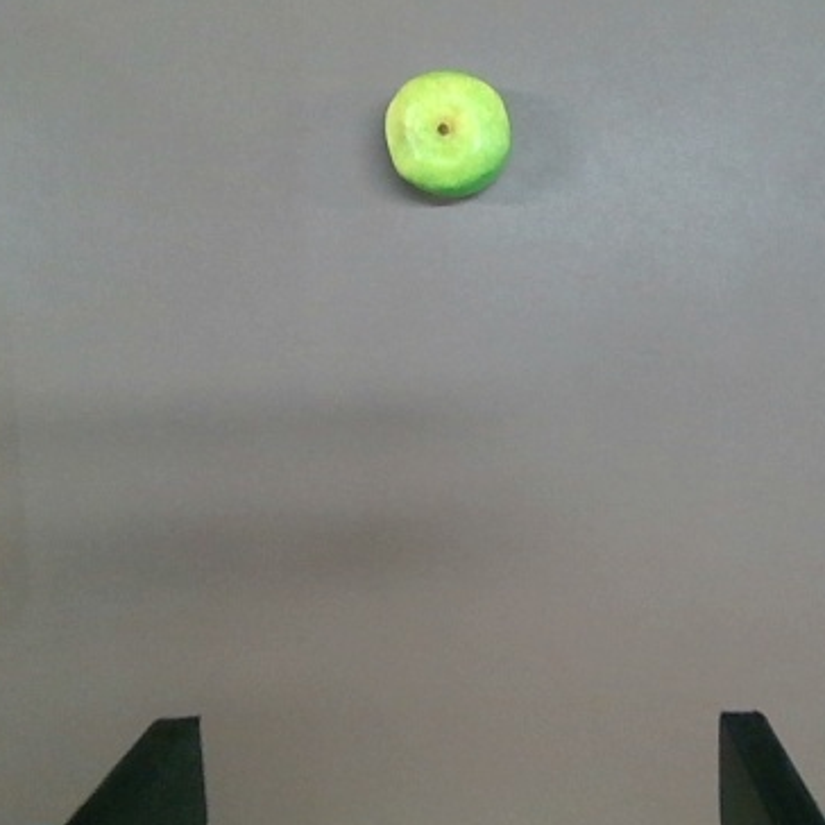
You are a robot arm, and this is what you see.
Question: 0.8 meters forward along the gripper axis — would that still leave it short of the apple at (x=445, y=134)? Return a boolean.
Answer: false

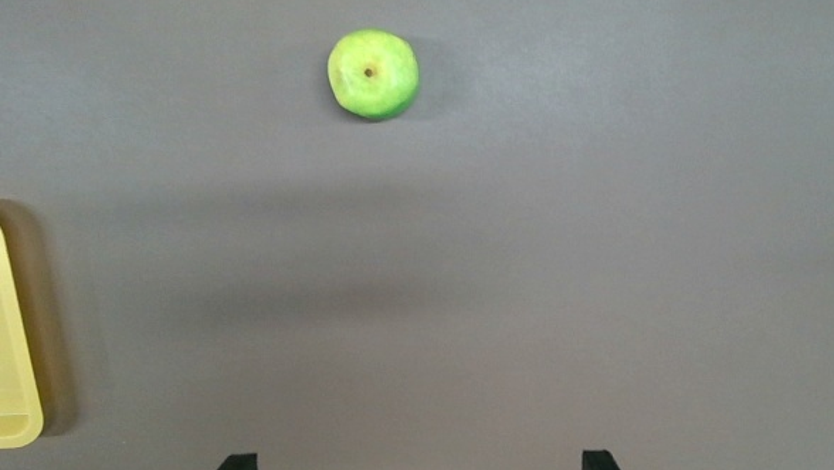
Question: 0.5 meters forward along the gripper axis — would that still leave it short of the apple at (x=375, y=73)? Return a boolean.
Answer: false

